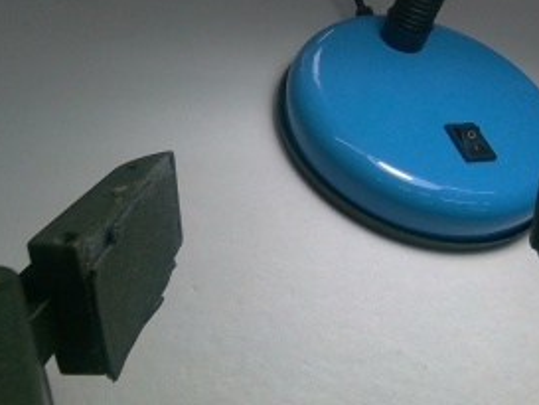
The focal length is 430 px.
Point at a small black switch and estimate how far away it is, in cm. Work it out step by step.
Pixel: (464, 133)
Endpoints: (458, 122), (482, 161)
Apparent size = √((482 - 458)² + (161 - 122)²) = 46 px
Physical size ≈ 2.0 cm
Depth = focal length × physical size / apparent size = 430 × 2.0 / 46 = 18.7 cm
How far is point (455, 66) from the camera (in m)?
0.220
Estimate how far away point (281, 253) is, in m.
0.161
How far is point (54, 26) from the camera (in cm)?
21.8
